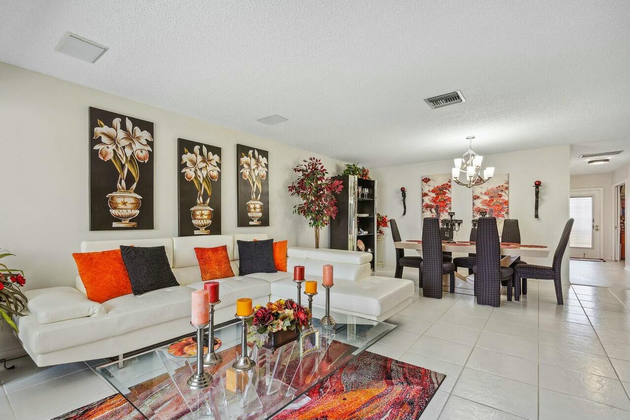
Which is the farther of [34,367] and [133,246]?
[133,246]

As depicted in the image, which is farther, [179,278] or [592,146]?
[592,146]

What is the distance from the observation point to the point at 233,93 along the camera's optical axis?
3.15 meters

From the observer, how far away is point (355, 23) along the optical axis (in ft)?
6.66

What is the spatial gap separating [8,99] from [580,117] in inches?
227

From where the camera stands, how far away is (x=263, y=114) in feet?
12.4

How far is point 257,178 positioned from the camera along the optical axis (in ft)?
15.4

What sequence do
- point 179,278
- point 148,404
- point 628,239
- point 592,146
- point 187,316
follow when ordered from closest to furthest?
point 148,404
point 187,316
point 179,278
point 592,146
point 628,239

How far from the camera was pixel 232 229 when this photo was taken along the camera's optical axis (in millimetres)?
4344

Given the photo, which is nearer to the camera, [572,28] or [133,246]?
[572,28]

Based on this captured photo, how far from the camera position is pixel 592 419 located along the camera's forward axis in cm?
169

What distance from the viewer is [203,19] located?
1986mm

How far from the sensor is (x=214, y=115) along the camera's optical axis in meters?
3.79

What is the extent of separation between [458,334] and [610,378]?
3.43 ft

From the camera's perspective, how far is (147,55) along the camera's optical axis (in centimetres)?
242

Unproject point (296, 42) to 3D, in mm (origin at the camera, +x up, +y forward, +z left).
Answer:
(1182, 2240, 132)

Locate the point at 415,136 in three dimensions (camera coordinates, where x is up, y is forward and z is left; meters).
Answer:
(1.09, 4.66, -1.48)

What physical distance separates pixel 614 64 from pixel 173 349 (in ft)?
12.6

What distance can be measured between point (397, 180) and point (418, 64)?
15.6 ft

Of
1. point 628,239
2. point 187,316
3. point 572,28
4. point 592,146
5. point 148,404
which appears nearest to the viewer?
point 148,404

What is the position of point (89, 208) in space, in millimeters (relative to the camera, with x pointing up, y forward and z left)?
(19, 2982, 2114)

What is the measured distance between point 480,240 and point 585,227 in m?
7.14

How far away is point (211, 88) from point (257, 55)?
83 cm
